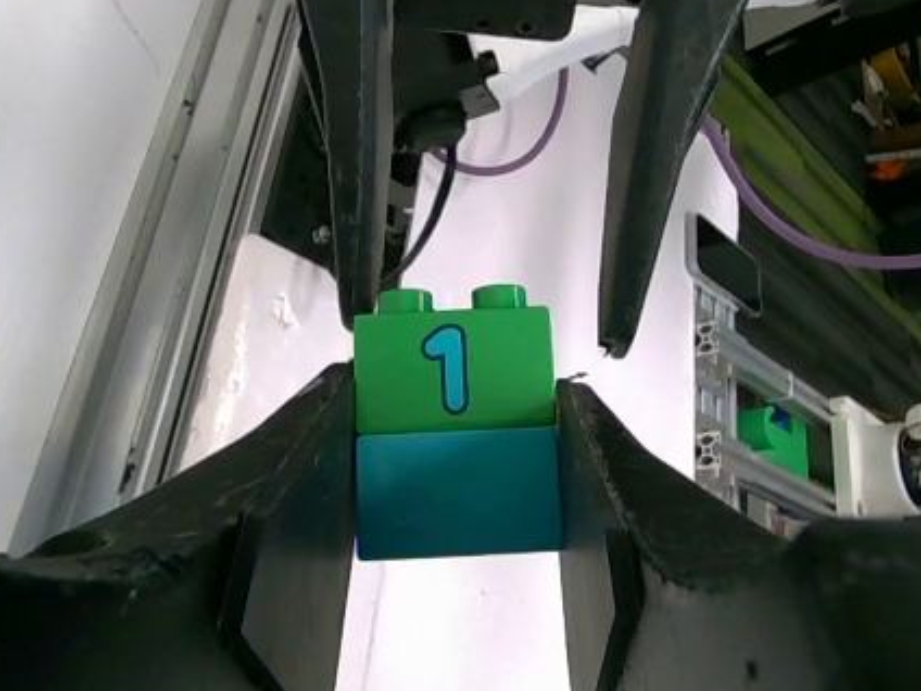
how long is the green block located at column 433, row 368 actually, not in the image
[centimetres]
3.2 cm
open gripper how much for the green block located at column 433, row 368? [centimetres]
1.9 cm
